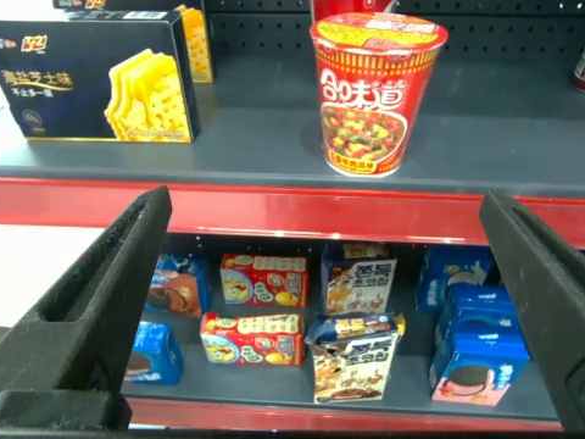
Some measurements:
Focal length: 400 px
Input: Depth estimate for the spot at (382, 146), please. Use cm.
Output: The camera is 30 cm from the spot at (382, 146).
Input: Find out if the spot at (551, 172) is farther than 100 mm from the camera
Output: yes
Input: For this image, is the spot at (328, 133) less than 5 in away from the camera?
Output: no
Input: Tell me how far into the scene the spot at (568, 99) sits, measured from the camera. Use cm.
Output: Close to 43 cm.
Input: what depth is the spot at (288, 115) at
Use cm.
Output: I'd estimate 40 cm.
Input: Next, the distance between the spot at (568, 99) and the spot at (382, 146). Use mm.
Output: 281 mm
